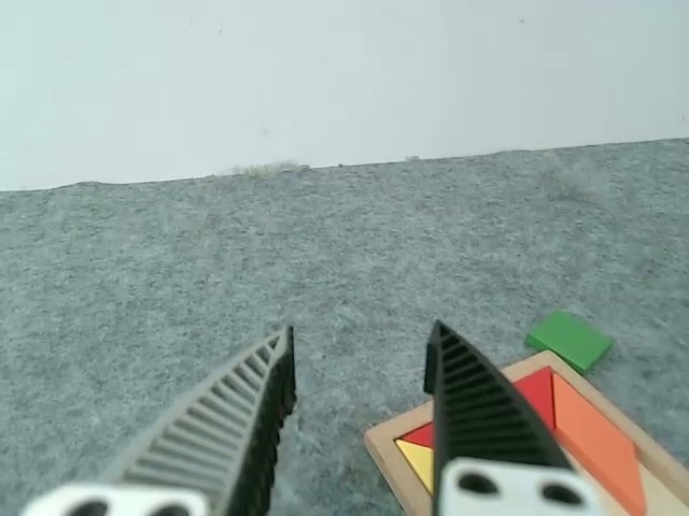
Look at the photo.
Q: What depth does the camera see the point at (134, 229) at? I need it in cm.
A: roughly 36.1 cm
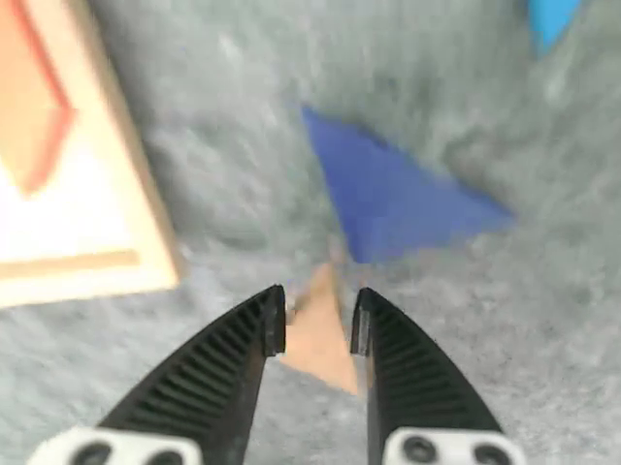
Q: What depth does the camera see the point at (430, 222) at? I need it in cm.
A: roughly 13.0 cm
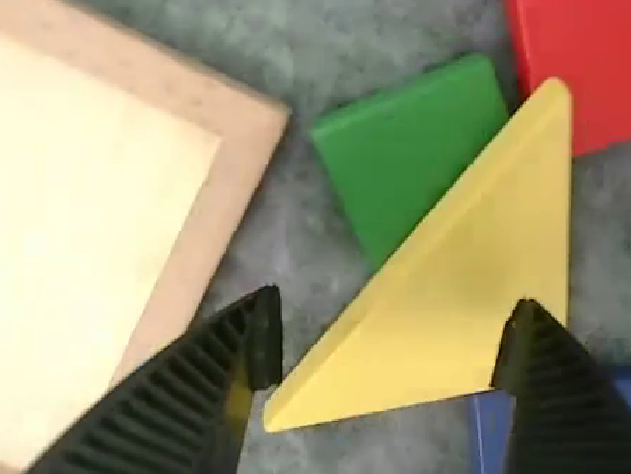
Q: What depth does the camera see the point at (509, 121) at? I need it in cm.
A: roughly 11.9 cm
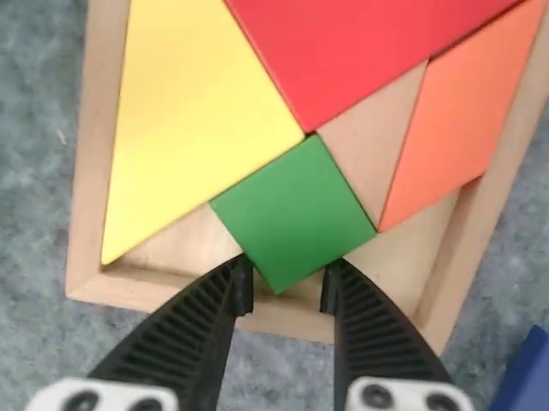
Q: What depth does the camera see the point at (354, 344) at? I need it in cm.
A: roughly 9.0 cm
